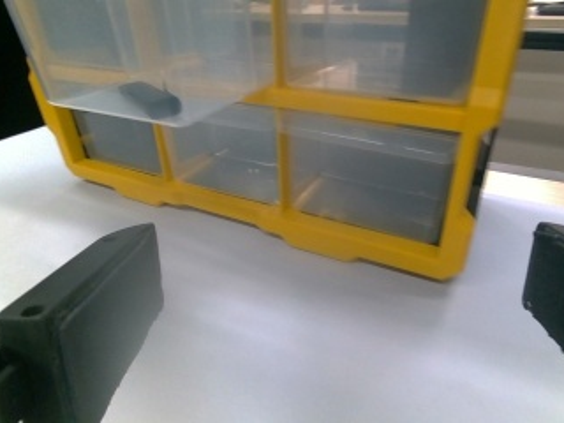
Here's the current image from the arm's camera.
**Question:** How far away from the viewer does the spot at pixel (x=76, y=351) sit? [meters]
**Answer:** 0.06 meters.

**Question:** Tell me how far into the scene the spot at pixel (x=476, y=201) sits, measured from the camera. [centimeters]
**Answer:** Somewhere near 22 centimeters.

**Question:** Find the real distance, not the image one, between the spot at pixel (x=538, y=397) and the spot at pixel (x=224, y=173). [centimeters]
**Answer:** Close to 26 centimeters.

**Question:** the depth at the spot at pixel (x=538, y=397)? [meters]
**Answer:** Somewhere near 0.18 meters.

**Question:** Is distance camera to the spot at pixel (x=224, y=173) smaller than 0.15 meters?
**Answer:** No.

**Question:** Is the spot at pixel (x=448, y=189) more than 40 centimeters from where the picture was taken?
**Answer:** No.

